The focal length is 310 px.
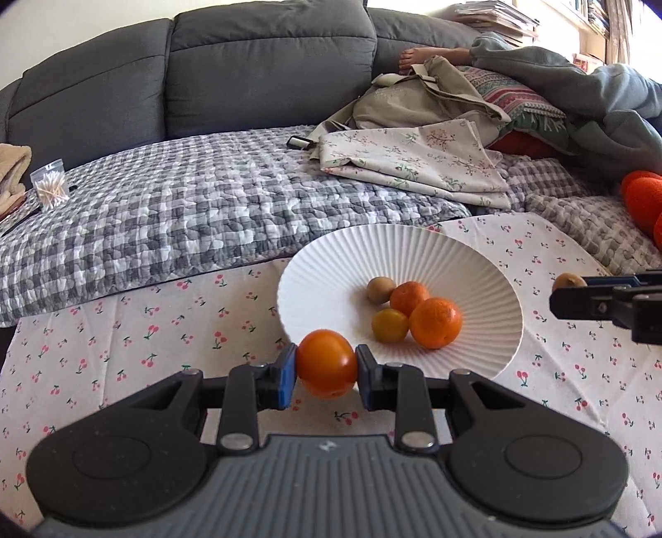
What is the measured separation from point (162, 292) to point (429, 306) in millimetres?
269

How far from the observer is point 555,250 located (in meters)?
0.34

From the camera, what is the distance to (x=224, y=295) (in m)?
0.30

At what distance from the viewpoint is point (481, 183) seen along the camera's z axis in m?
0.42

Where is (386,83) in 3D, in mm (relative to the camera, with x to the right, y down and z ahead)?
(145, -474, 636)

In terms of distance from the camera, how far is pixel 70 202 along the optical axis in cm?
36.9

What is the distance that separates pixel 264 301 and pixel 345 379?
7.10 inches

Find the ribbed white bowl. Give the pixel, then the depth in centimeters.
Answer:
(339,265), 30.2 centimeters

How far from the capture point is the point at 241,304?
0.29m

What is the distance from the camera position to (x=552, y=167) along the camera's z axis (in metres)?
0.49

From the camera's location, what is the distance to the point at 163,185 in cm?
37.6

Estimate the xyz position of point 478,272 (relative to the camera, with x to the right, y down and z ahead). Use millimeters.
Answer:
(152, -6, 283)

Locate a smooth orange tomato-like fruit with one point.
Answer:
(326, 363)

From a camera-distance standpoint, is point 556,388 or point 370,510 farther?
point 556,388

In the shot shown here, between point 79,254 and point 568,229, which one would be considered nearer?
point 79,254

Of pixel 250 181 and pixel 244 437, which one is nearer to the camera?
pixel 244 437

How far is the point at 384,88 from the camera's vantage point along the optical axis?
636 millimetres

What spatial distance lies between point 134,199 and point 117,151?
46.4 cm

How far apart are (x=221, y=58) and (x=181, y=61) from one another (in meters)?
0.12
